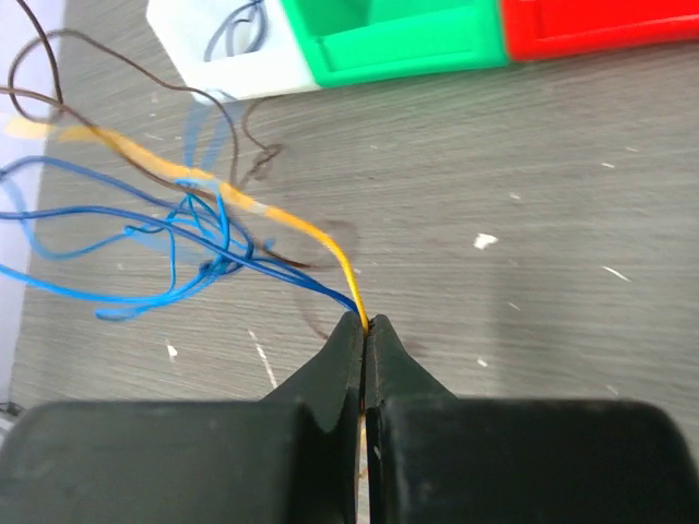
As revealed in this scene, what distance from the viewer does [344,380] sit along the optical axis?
3.57 inches

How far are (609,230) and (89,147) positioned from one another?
0.535 meters

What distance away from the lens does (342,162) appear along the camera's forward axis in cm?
31.2

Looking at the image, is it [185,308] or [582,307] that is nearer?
[582,307]

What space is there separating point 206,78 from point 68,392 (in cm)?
36.5

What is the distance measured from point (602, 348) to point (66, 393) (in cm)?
51.6

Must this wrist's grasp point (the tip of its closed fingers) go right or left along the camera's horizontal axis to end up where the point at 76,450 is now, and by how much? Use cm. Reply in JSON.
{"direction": "left", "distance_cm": 2.3}

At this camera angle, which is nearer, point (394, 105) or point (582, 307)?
point (582, 307)

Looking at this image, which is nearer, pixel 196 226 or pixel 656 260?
pixel 656 260

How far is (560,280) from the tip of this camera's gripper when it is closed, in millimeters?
121

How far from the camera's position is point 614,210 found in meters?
0.210

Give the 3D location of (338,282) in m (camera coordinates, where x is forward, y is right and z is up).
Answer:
(0.302, -0.007, -0.013)

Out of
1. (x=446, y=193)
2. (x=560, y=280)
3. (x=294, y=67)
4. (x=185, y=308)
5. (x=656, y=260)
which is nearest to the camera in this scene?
(x=656, y=260)

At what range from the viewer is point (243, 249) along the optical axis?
36.2cm

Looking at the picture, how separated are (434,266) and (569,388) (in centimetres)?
9.3

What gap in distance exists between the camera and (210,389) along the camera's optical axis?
1.197 ft

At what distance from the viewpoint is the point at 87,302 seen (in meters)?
0.499

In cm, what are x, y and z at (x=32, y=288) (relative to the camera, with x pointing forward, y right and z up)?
(58.5, -38.2, -3.2)

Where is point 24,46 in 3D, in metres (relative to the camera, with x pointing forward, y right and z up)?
(0.681, -0.453, 0.301)

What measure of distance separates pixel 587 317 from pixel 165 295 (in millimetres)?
334

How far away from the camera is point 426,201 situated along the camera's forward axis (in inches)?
10.65

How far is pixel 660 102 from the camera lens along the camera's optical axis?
20.4 centimetres

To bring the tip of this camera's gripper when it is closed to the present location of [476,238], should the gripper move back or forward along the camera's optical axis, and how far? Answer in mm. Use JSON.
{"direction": "forward", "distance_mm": 100}

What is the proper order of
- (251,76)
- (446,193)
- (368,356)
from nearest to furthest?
(368,356) → (446,193) → (251,76)

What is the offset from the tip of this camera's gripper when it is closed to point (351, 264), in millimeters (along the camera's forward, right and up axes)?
(149, -3, 18)

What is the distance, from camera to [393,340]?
11.7 cm

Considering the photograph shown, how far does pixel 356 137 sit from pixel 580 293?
0.168m
